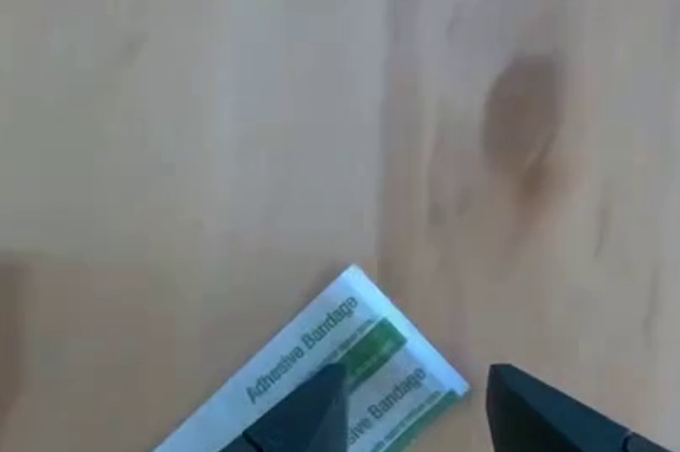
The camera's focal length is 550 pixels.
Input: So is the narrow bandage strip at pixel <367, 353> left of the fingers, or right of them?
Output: left
